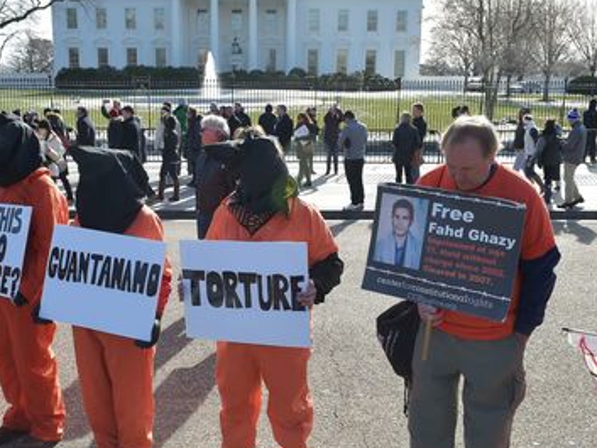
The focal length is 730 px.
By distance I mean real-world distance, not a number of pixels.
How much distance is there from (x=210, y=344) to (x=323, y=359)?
1.02m

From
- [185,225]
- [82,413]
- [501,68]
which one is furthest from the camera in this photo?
[501,68]

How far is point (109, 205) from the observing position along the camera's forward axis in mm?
3782

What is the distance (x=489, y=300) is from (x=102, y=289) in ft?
6.26

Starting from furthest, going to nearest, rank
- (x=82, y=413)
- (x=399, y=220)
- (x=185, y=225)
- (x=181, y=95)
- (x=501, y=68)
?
1. (x=181, y=95)
2. (x=501, y=68)
3. (x=185, y=225)
4. (x=82, y=413)
5. (x=399, y=220)

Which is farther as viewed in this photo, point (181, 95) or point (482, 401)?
point (181, 95)

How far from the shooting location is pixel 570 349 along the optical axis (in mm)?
6115

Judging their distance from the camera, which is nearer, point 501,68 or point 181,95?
point 501,68

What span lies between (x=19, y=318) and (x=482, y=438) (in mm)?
2558

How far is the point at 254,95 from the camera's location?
101ft

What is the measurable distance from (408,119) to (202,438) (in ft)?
33.7

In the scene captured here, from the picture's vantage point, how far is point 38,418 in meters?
4.31

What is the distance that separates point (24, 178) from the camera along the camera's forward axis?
412 cm

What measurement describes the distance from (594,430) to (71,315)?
10.8 ft

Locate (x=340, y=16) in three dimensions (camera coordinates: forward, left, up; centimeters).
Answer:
(8055, -456, 2267)

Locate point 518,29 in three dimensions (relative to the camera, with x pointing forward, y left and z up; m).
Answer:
(28.81, -8.47, 7.50)

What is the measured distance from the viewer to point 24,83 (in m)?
45.2

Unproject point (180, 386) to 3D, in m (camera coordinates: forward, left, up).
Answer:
(5.33, 0.87, -1.19)

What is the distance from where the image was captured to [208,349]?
6.07 m

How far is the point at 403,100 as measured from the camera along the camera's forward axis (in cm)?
3468

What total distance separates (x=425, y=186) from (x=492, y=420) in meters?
1.08

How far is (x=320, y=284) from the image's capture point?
366 cm

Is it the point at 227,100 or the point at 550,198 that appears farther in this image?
the point at 227,100
